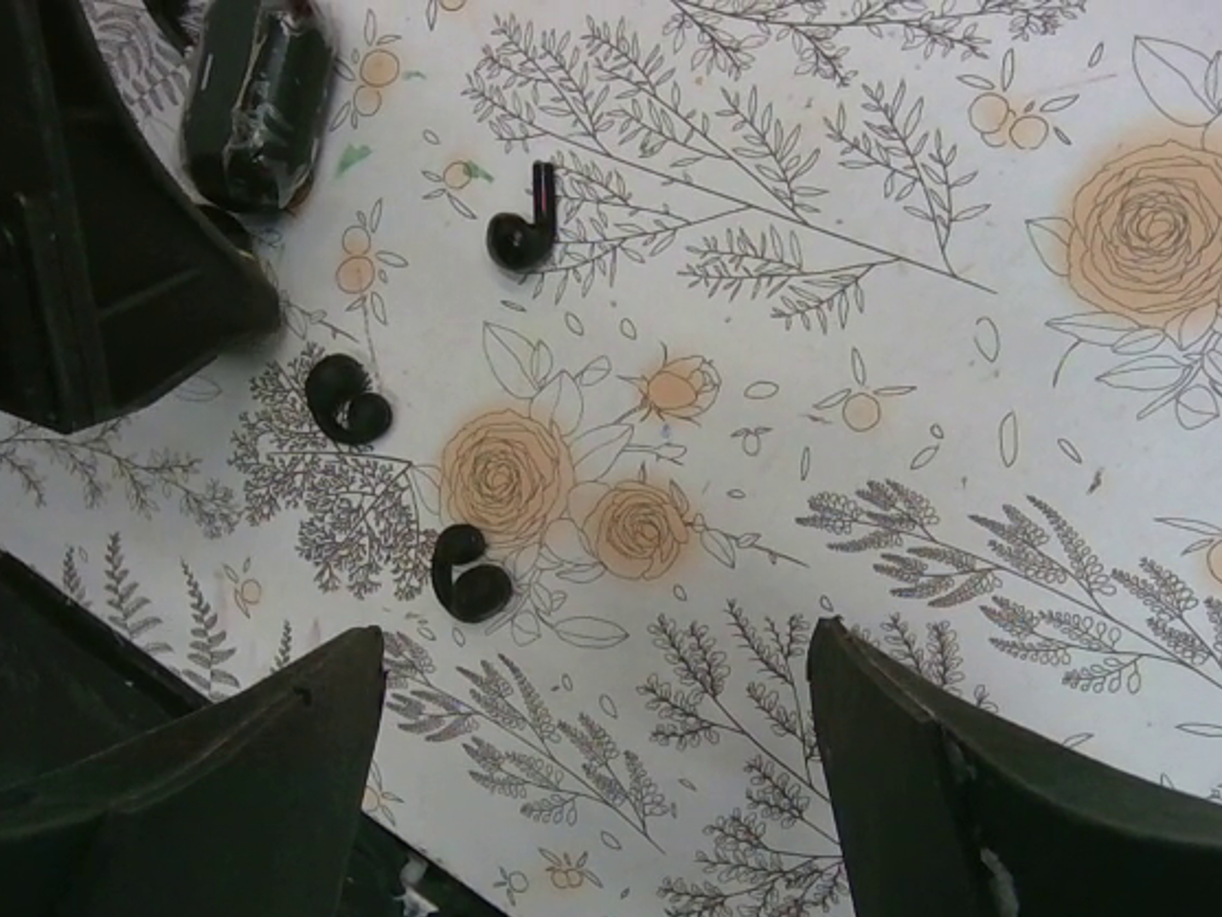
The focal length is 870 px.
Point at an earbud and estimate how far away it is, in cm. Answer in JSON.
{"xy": [483, 591], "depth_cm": 23.3}
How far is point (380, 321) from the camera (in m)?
0.254
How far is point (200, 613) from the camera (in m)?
0.273
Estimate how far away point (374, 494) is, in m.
0.255
